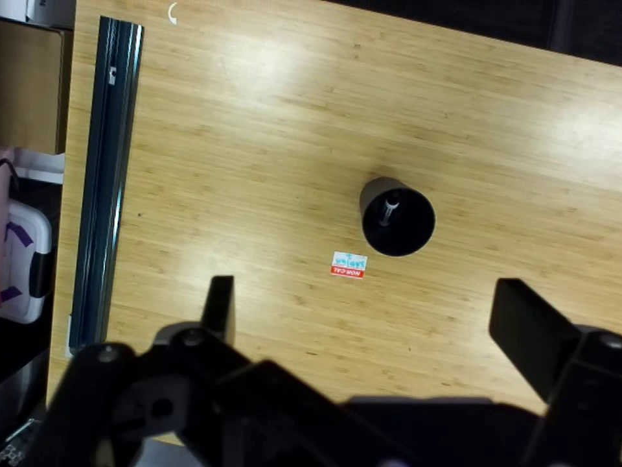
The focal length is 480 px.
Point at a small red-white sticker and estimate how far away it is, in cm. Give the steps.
Position in the image: (348, 265)
Opposite edges: (332, 262), (365, 268)
Span in pixels = sqrt((365 - 332)^2 + (268 - 262)^2) = 34 px
Actual span ≈ 5.3 cm
Distance from the camera = focal length * actual span / span in pixels = 480 * 5.3 / 34 = 74.8 cm
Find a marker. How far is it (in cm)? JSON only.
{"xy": [391, 209], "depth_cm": 64.7}
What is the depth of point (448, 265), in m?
0.73
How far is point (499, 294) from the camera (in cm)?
15.6
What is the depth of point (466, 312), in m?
0.76
